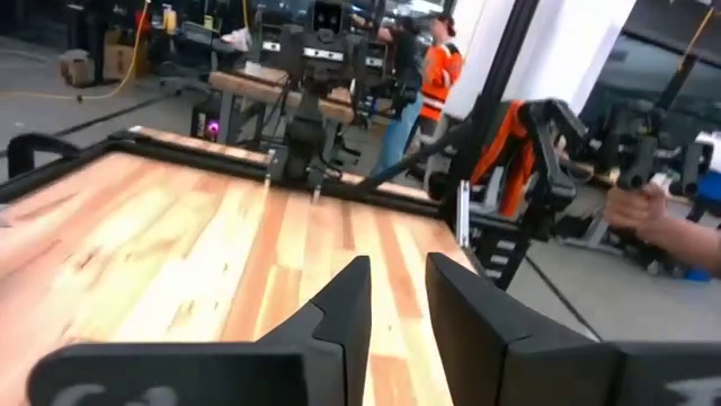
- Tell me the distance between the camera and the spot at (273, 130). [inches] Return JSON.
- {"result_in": 124}
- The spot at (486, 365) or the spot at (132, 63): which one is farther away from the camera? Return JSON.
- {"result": "spot at (132, 63)"}
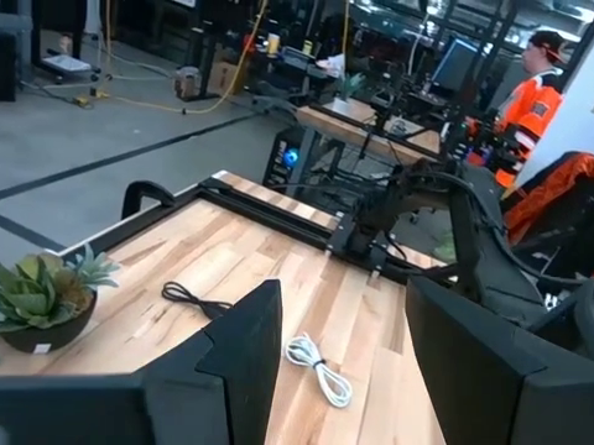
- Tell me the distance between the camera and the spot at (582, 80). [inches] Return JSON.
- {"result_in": 136}
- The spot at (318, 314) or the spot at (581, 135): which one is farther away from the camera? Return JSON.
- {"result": "spot at (581, 135)"}
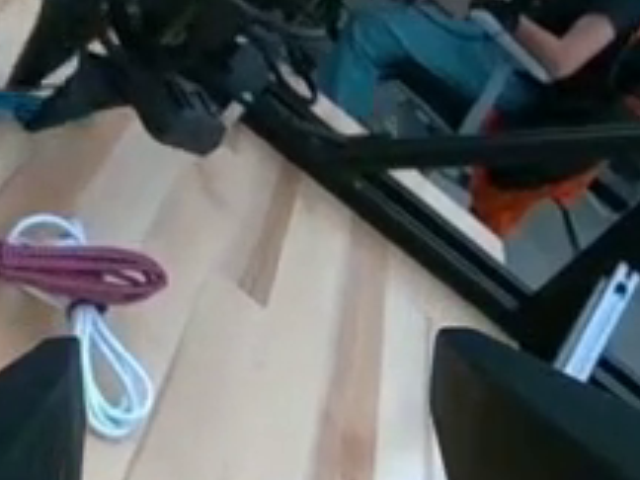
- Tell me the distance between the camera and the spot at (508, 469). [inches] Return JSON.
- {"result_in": 4}
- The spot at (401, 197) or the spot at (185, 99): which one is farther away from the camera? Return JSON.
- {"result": "spot at (401, 197)"}
